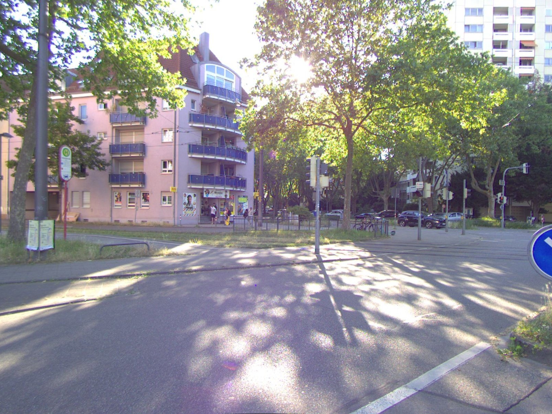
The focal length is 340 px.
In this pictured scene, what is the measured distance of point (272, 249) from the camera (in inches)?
498

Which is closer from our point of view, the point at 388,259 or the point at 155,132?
the point at 388,259

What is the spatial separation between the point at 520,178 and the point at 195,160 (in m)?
48.7

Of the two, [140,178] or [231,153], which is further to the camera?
[231,153]

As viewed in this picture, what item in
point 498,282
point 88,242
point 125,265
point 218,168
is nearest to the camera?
point 498,282

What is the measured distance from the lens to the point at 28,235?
9939 millimetres

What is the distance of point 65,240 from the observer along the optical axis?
12.2 metres

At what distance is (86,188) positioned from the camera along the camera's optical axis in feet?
107

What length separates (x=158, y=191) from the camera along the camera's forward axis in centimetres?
3074

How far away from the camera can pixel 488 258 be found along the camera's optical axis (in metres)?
11.2

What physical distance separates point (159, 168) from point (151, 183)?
57.8 inches

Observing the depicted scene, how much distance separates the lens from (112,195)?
3209cm

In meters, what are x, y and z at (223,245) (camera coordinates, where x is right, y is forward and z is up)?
(-2.22, 14.16, -1.54)

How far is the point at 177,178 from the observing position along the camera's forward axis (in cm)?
3044

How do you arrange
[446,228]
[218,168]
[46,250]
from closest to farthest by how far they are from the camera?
[46,250] → [446,228] → [218,168]

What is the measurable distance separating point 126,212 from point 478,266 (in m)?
29.5

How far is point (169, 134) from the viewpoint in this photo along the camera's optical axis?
3064 centimetres

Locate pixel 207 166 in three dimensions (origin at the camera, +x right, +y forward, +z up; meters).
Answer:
(-6.99, 34.41, 3.94)

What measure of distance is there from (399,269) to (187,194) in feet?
81.8

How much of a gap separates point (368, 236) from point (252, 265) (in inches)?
434

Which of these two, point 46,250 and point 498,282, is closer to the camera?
point 498,282

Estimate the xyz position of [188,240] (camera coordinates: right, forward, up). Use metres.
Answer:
(-3.85, 14.76, -1.42)

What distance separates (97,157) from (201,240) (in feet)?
66.8
